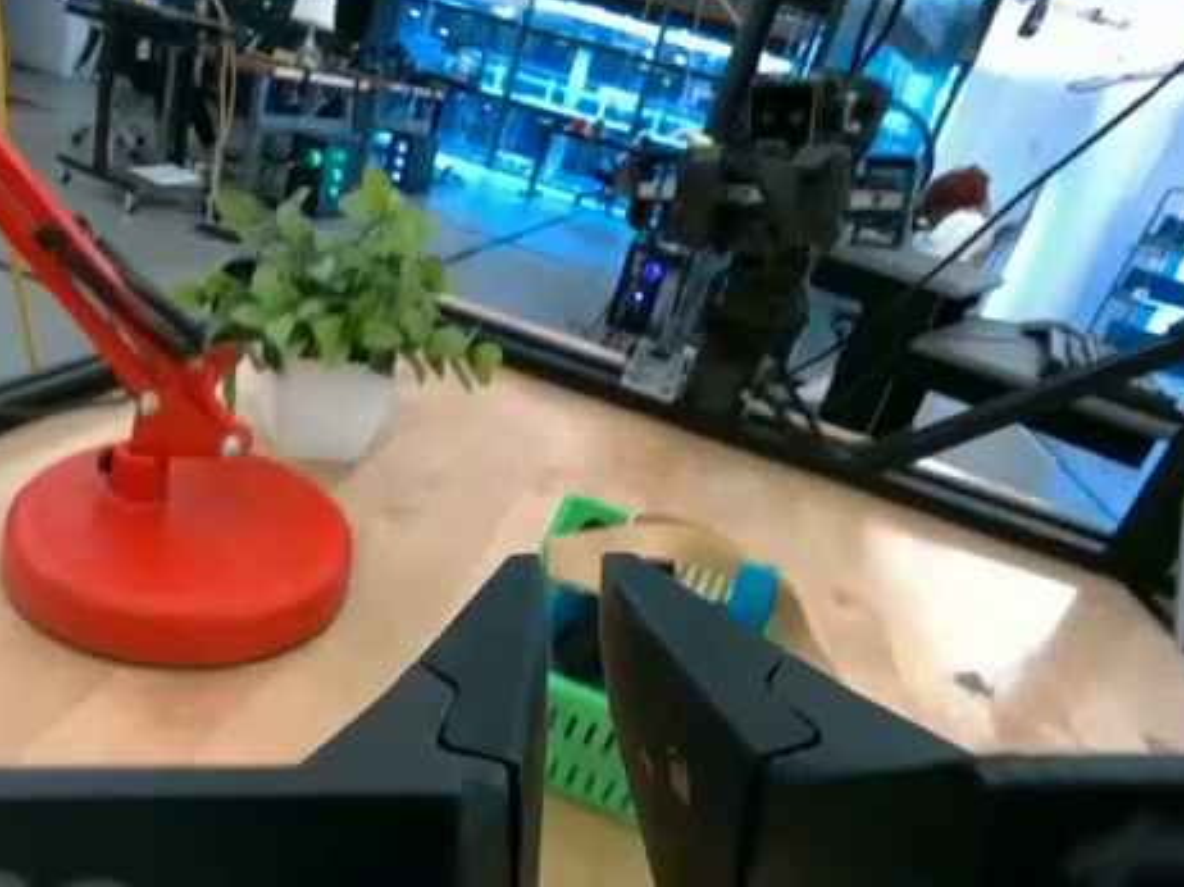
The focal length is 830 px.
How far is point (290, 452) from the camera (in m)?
0.489
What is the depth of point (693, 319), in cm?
74.5
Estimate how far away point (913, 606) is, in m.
0.533
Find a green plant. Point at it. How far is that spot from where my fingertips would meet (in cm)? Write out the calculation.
Where the fingertips would meet: pixel (565, 580), depth: about 11.0 cm
Green plant: pixel (337, 306), depth: about 43.0 cm
Ahead = object depth - fingertip depth = 43.0 - 11.0 = 32.0 cm
Right of the fingertips: about -8.9 cm
Down from the fingertips: about -8.6 cm
Total distance = sqrt(ahead^2 + right^2 + down^2) = sqrt(32.0^2 + (-8.9)^2 + (-8.6)^2) = 34.3 cm
